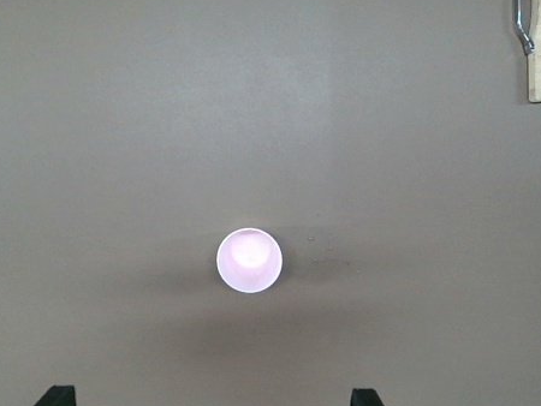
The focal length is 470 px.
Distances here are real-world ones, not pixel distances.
pixel (81, 23) distance from pixel (67, 352) - 44.3 centimetres
real distance pixel (210, 119) to pixel (403, 71) - 25.2 centimetres
pixel (403, 71) depth (from camera) - 60.6 centimetres
pixel (210, 119) distance to camera - 60.4 centimetres
pixel (531, 362) camera distance - 64.8 centimetres
pixel (81, 23) depth estimate - 58.7 centimetres
distance from camera to pixel (67, 352) - 62.8 centimetres
depth to pixel (494, 163) - 62.1 centimetres
